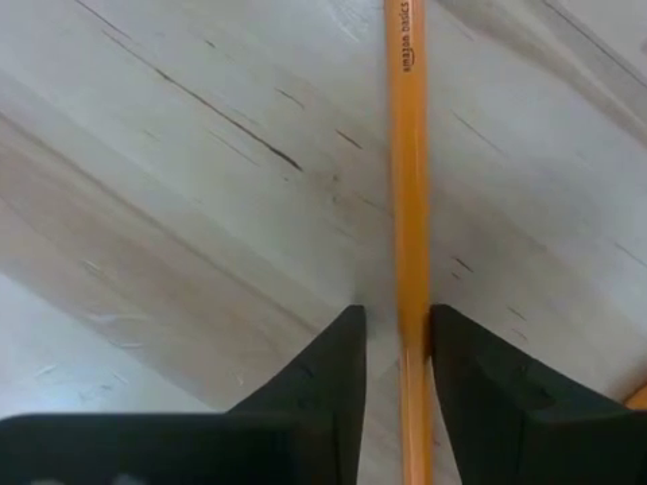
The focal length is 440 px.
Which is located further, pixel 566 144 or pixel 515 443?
pixel 566 144

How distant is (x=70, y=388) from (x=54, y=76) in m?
0.080

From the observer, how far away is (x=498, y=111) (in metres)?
0.094

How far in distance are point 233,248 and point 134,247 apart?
2.4 cm

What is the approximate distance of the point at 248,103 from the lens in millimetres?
98

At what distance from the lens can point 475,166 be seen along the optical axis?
0.320 ft

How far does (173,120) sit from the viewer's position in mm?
100

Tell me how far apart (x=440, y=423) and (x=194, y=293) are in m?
0.074

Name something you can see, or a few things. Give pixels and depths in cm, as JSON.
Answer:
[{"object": "orange pencil", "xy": [405, 160], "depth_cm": 9.6}, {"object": "worktop", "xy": [126, 202], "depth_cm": 10.6}]

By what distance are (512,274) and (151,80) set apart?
0.094 meters

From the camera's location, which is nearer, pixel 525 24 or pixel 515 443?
pixel 515 443

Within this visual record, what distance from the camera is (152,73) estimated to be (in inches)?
3.83

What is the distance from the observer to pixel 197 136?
0.330ft

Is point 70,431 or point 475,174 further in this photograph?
point 475,174

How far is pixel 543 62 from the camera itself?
9.0cm

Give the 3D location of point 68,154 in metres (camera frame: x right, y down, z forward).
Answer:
(-0.058, -0.020, 0.104)

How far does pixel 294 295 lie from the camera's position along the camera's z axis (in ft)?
0.363

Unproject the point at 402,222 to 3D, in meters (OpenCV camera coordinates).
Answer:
(0.018, -0.004, 0.100)
